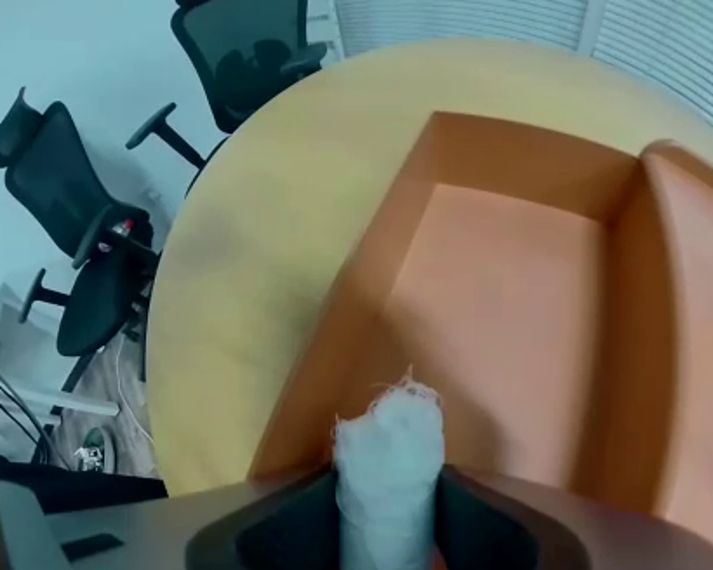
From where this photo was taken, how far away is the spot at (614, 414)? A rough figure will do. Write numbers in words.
seven centimetres
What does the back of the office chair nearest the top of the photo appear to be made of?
The back of the chair appears to be made of dark mesh fabric.
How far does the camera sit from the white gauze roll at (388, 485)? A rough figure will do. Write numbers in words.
seven centimetres
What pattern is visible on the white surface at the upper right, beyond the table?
Parallel horizontal slats
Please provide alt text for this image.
A gripper holds a white item with frayed edges near an open box on a round table, with office chairs in the background.
